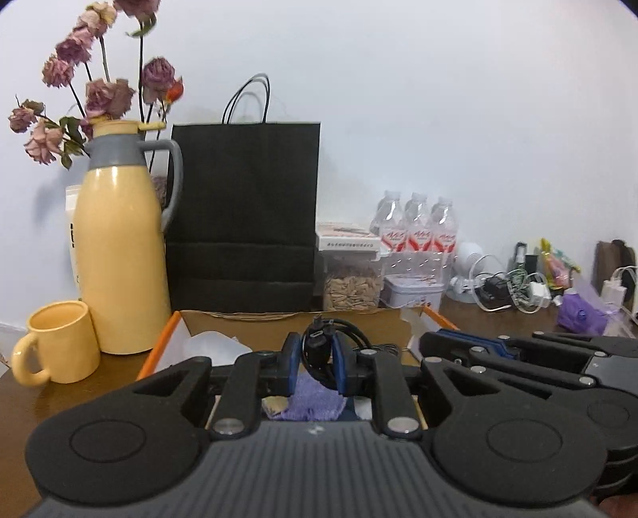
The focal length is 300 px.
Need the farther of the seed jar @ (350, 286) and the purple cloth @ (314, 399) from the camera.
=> seed jar
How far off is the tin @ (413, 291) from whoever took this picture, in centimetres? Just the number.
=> 51.0
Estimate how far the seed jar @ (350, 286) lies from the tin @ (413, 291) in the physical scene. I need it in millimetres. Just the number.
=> 116
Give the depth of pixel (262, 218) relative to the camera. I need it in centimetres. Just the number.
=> 46.8
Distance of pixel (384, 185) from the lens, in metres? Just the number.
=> 0.592
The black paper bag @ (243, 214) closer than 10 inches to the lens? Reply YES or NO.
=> NO
